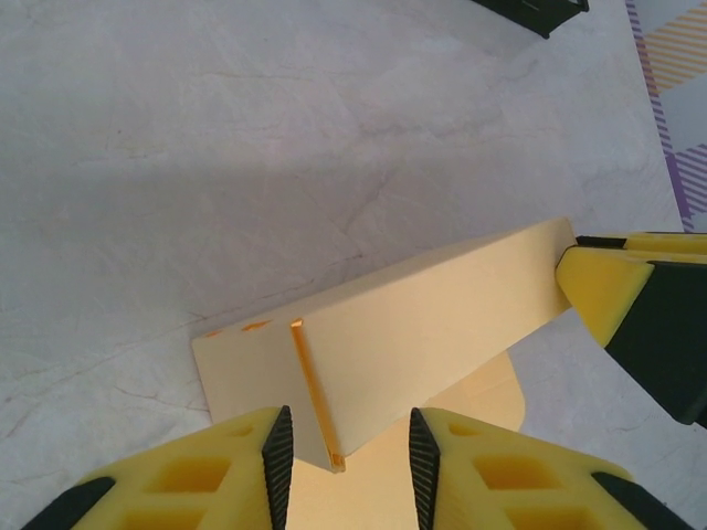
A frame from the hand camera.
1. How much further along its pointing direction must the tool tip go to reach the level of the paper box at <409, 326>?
4.3 centimeters.
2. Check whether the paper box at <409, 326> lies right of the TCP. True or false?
True.
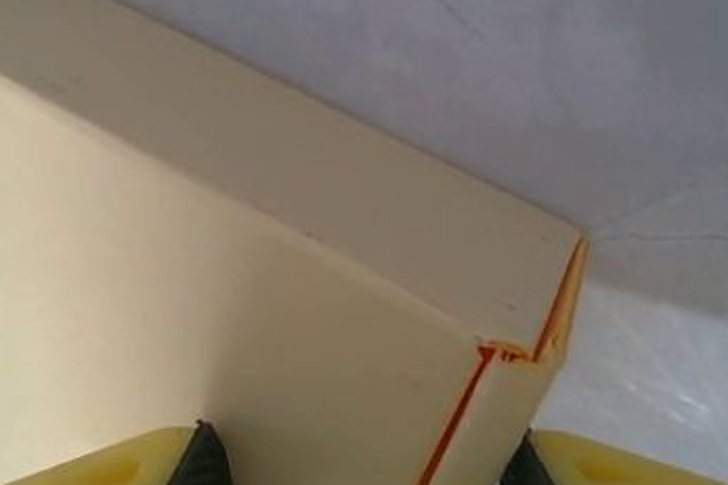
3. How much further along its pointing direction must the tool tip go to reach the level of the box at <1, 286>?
1.3 centimeters.
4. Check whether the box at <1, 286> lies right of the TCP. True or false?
False.
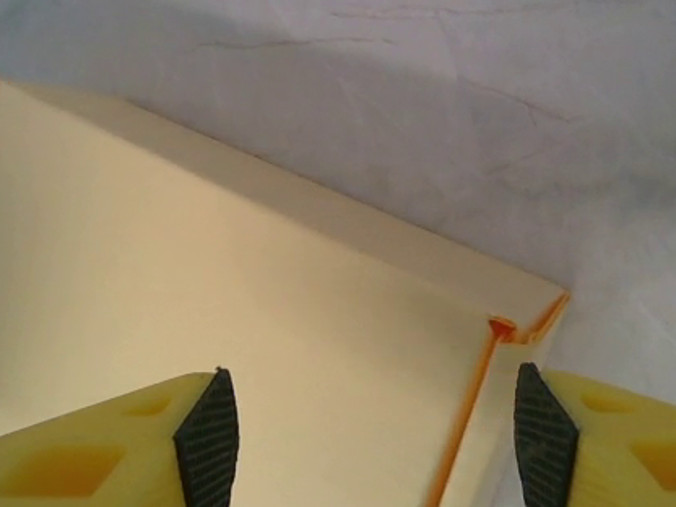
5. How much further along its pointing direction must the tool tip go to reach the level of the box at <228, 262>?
3.4 centimeters.
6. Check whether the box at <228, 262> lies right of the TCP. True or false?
False.
